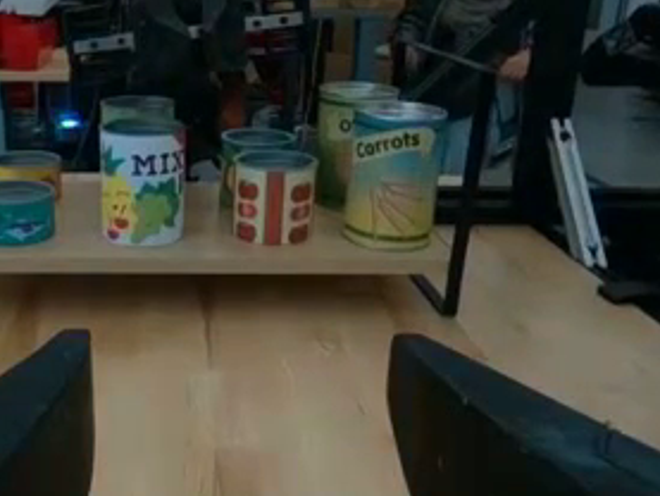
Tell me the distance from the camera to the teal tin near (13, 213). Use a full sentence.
Relative to the camera, the teal tin near (13, 213) sits at a depth of 54.1 cm.

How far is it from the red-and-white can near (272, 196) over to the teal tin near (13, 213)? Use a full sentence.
Measured in 3D, the distance from the red-and-white can near (272, 196) to the teal tin near (13, 213) is 19.3 cm.

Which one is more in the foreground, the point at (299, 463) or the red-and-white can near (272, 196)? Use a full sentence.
Looking at the point at (299, 463) and the red-and-white can near (272, 196), the camera sits closer to the point at (299, 463).

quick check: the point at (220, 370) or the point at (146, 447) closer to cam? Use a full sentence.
Of the point at (220, 370) and the point at (146, 447), the lower depth value goes to the point at (146, 447).

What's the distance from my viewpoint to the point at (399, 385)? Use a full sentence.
The picture puts the point at (399, 385) at a depth of 10.6 cm.

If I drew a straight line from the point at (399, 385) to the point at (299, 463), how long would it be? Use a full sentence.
The distance from the point at (399, 385) to the point at (299, 463) is 31.6 cm.

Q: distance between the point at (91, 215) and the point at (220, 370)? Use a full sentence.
Going straight from the point at (91, 215) to the point at (220, 370) covers 20.4 cm.

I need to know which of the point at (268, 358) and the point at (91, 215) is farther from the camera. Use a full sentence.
Given the point at (268, 358) and the point at (91, 215), the farther one from the lens is the point at (91, 215).

